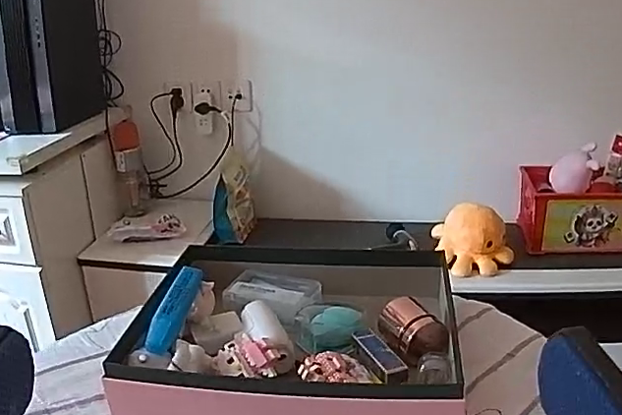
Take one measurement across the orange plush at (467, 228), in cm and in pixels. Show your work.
Physical size ≈ 17.0 cm
Edges: (460, 204), (482, 274)
Size in pixels = √((482 - 460)² + (274 - 204)²) = 73 px
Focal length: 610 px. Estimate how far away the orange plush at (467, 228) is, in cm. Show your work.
Distance from the camera = focal length × physical size / size in pixels = 610 × 17.0 / 73 = 142.1 cm
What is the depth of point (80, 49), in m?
1.513
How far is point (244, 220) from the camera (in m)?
1.593
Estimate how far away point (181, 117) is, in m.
1.682
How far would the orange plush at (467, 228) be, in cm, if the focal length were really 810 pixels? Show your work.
Distance from the camera = focal length × physical size / size in pixels = 810 × 17.0 / 73 = 188.6 cm
